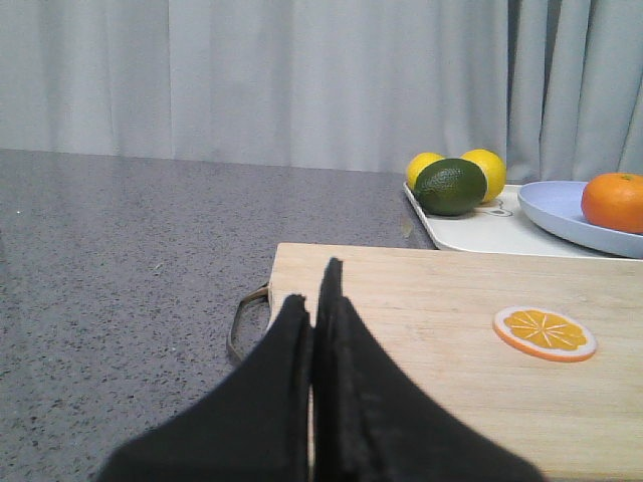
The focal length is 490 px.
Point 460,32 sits 712 mm from the camera.
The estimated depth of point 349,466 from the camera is 62 mm.
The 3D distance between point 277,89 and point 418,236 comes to 351 mm.
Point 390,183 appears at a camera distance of 716 mm.
